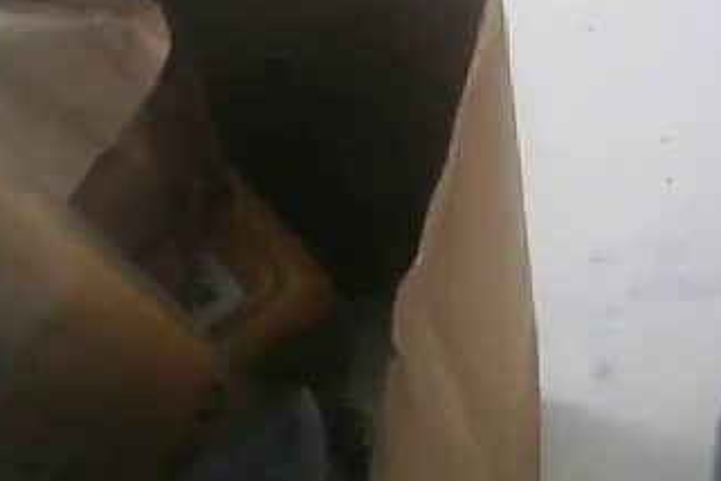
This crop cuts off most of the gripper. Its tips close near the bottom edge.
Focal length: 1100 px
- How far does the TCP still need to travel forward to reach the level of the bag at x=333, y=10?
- 6.0 inches
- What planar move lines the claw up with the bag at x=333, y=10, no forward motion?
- 1.5 inches to the left and 0.8 inches up
